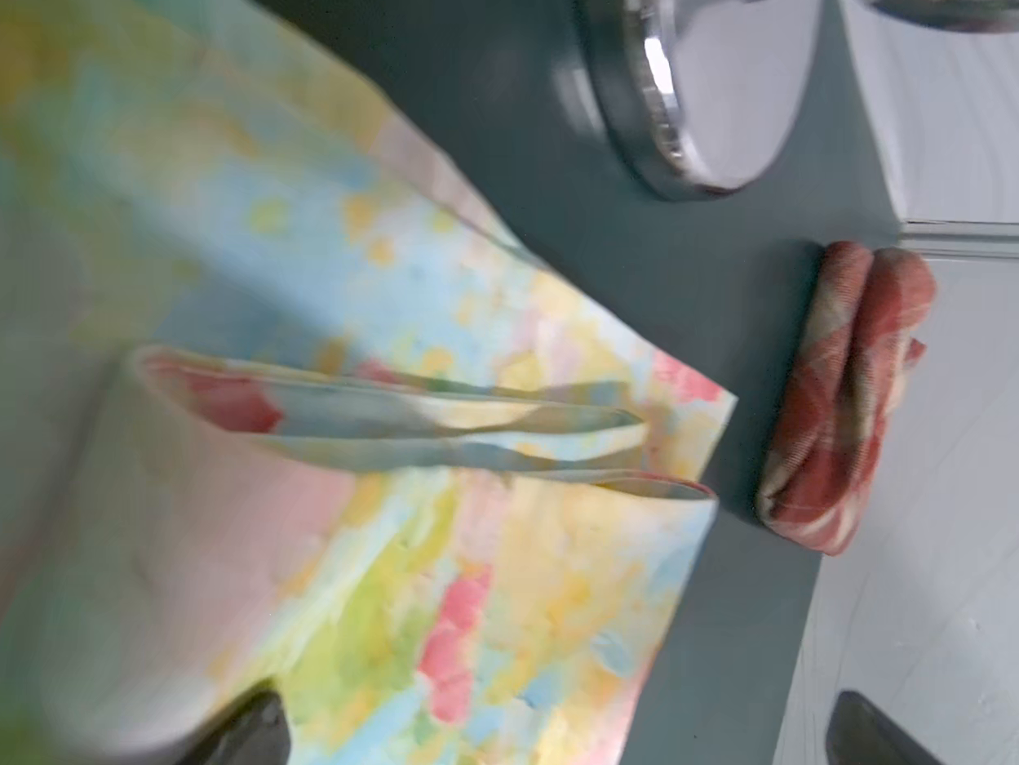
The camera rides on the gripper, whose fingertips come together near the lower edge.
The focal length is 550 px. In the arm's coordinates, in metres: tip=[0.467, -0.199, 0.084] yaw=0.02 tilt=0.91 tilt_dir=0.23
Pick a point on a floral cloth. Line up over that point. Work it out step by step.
Floral cloth: pixel (158, 195)
Where the gripper would land: (398, 621)
Offset right in the picture: about -0.027 m
Offset up in the picture: about 0.083 m
Picture right, in the arm's axes = (cos(yaw), sin(yaw)) = (cos(0.02), sin(0.02)) = (1.000, 0.020)
Picture up, in the arm's axes = (-sin(yaw), cos(yaw)) = (-0.020, 1.000)
Move = offset right * picture right + offset up * picture up = -0.027 * (1.000, 0.020) + 0.083 * (-0.020, 1.000) = (-0.029, 0.082) m
Goal = tip + move = (0.467, -0.199) + (-0.029, 0.082) = (0.438, -0.117) m
Length of the move = sqrt((-0.029)^2 + 0.082^2) = 0.087 m
Lined up before the move (within 0.02 m)? 0.087 >= 0.02, so no
